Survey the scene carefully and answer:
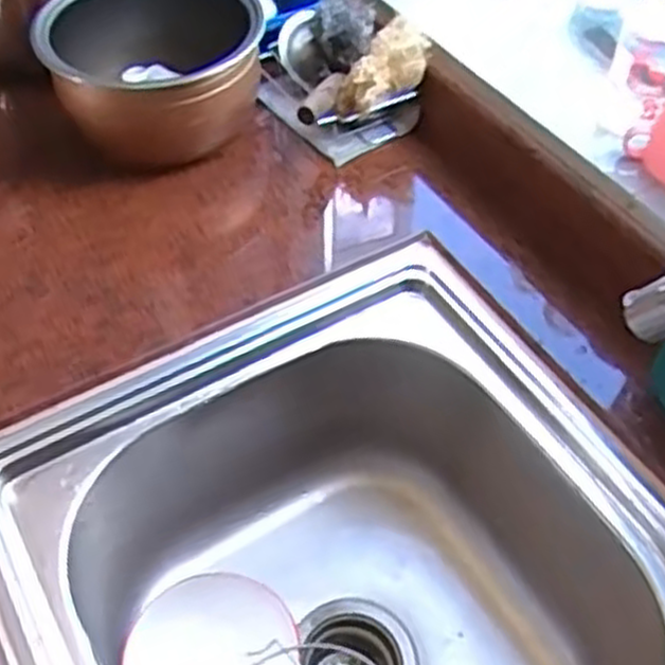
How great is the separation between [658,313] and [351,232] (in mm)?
589

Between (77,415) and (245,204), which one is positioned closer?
(77,415)

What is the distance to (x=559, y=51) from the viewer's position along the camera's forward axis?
74.0 cm

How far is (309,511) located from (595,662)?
0.276 m

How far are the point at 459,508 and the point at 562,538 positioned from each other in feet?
0.314

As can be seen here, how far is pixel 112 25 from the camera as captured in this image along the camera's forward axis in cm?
83.4

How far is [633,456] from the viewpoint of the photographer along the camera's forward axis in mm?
600

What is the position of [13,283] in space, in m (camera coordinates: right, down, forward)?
(-0.261, -0.041, 0.691)

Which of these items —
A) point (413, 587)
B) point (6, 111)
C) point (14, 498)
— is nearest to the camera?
point (14, 498)

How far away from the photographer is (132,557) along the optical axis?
706 millimetres

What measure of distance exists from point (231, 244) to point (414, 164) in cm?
22.9

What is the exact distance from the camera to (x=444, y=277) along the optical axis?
2.342 feet

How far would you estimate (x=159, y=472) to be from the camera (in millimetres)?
680

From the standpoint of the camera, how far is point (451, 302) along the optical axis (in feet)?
2.279

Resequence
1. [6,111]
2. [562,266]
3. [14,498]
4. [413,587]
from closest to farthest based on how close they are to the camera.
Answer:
[14,498] < [562,266] < [413,587] < [6,111]

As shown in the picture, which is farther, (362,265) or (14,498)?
(362,265)

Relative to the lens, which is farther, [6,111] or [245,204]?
[6,111]

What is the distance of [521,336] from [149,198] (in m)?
0.355

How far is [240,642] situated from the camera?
659 millimetres

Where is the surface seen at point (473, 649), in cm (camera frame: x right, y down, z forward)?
(12.1, 27.0, 72.4)

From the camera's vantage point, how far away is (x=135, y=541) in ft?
2.297

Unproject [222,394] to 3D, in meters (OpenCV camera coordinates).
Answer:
(-0.087, 0.049, 0.671)

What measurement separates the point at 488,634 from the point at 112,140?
0.544 meters
